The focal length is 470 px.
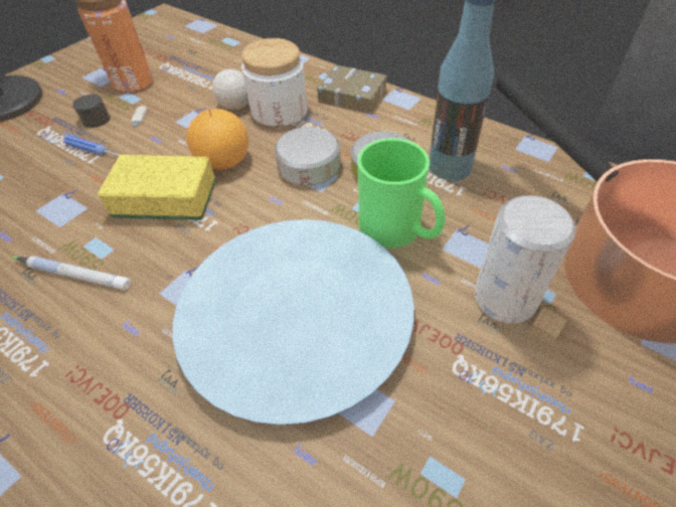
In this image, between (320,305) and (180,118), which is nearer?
(320,305)

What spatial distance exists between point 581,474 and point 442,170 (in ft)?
1.227

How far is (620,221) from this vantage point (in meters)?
0.542

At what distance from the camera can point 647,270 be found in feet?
1.280

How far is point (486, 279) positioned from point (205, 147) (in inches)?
14.64

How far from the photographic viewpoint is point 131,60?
0.727 metres

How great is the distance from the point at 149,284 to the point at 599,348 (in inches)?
18.49

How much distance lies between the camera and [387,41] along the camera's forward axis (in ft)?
7.579

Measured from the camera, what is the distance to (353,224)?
0.564 m

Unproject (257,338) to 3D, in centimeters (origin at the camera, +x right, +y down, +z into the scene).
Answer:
(-7.9, 8.3, 46.6)

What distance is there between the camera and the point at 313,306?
487mm

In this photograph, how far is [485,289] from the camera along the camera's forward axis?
452 mm

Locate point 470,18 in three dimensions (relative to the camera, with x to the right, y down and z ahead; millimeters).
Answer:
(134, -238, 465)

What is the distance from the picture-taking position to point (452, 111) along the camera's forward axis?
1.745 feet

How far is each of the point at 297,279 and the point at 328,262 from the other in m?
0.040

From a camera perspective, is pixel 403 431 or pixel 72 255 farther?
pixel 72 255
